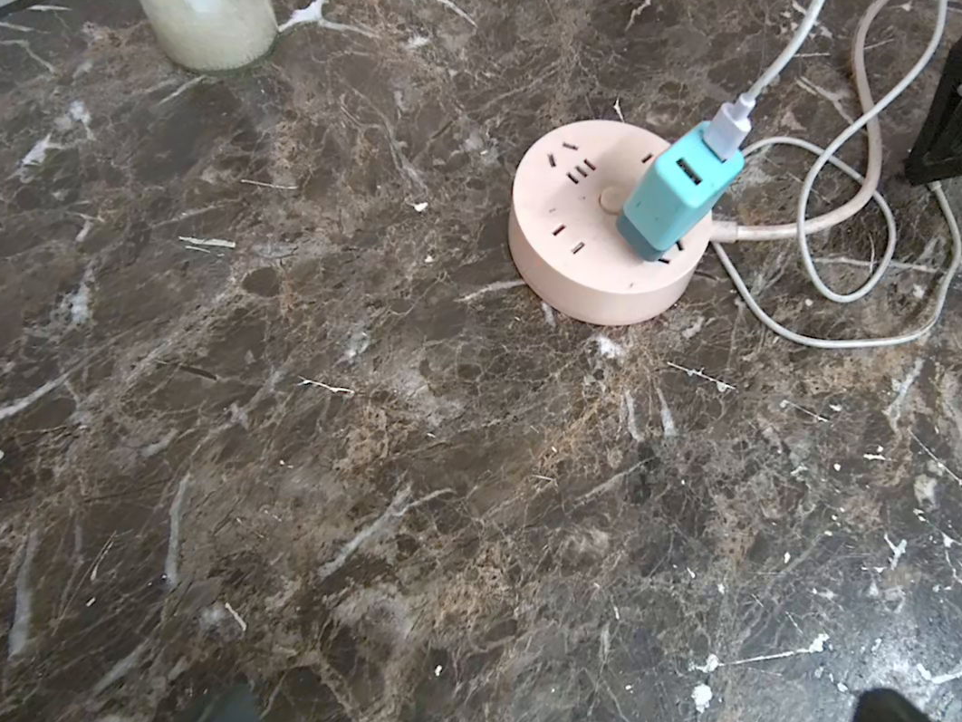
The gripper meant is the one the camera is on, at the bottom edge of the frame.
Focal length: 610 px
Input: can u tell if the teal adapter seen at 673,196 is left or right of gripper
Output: right
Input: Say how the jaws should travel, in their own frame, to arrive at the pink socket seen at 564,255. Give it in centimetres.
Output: right by 1 cm; up by 0 cm; forward by 22 cm
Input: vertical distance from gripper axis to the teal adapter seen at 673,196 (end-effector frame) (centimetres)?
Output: up by 4 cm
